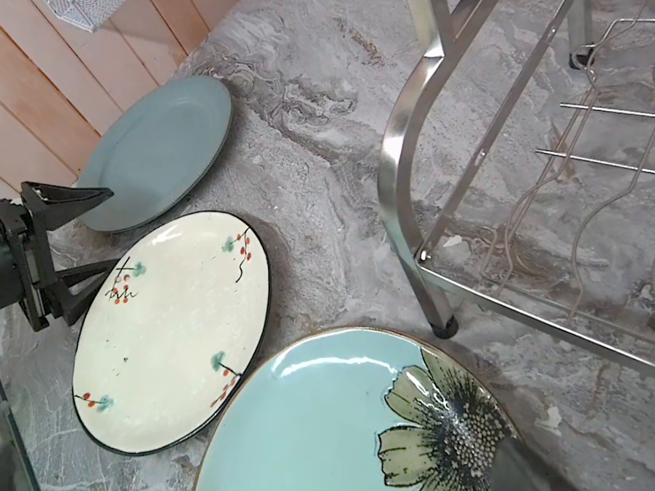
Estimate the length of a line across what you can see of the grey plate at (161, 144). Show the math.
Real size: about 22.4 cm
Opposite edges: (85, 223), (223, 85)
Size in pixels = sqrt((223 - 85)^2 + (223 - 85)^2) = 195 px
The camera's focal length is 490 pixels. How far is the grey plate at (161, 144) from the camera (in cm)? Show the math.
Distance = focal length * real size / size in pixels = 490 * 22.4 / 195 = 56.3 cm
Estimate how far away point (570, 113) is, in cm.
36.3
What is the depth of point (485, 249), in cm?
33.3
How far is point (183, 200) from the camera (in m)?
0.53
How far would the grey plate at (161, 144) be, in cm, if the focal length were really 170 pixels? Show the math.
Distance = focal length * real size / size in pixels = 170 * 22.4 / 195 = 19.5 cm
